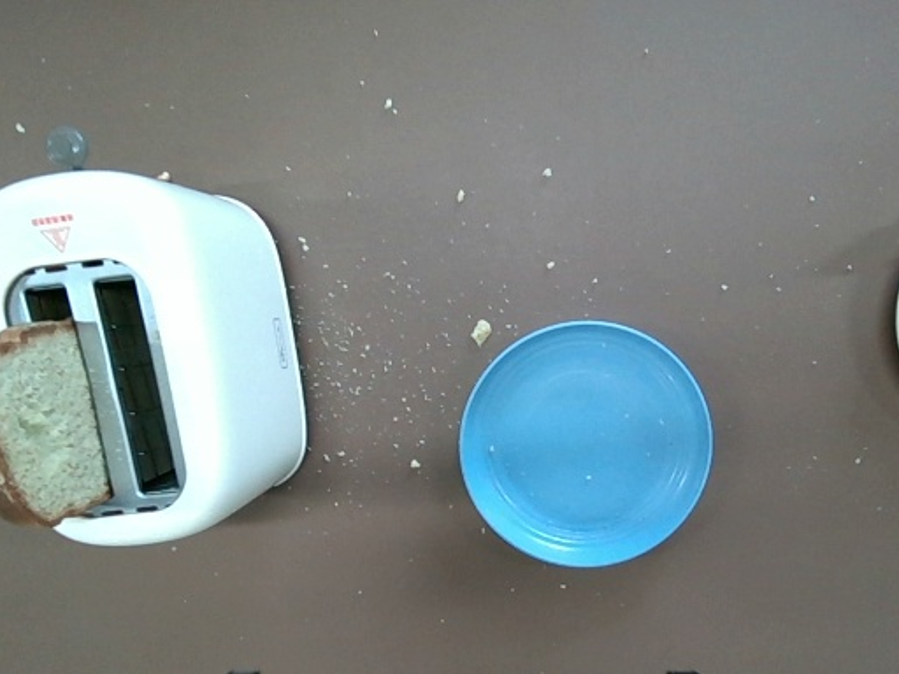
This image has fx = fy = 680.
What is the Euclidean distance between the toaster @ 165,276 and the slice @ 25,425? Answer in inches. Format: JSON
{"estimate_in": 4}
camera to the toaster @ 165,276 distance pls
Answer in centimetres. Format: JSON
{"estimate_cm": 38}
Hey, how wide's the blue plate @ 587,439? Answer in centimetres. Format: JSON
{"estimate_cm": 20}
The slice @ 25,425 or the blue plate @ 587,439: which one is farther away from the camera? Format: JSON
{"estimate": "blue plate"}
